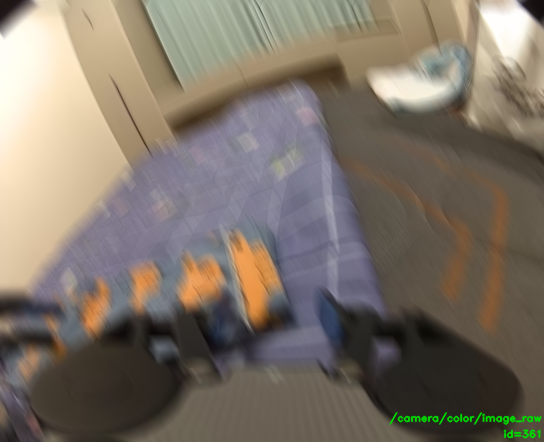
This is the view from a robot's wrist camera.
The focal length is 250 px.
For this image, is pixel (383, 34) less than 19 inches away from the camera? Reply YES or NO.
NO
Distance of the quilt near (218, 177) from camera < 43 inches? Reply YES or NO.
YES
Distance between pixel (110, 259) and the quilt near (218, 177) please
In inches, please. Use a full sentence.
The vector from pixel (110, 259) to the quilt near (218, 177) has a length of 10.0 inches.
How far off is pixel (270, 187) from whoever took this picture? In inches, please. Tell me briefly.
The photo places pixel (270, 187) at a depth of 13.3 inches.
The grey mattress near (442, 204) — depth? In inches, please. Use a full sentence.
The distance from the camera to the grey mattress near (442, 204) is 9.9 inches.
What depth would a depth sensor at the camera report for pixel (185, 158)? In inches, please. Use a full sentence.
In this image, the depth of pixel (185, 158) is roughly 31.3 inches.
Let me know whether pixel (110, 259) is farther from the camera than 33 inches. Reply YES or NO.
NO
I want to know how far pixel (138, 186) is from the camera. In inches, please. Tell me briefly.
By my estimate, pixel (138, 186) is 29.8 inches from the camera.
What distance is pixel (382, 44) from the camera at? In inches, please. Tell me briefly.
The range from the camera to pixel (382, 44) is 47.3 inches.
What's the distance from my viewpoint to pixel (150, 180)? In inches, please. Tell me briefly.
The photo places pixel (150, 180) at a depth of 29.4 inches.
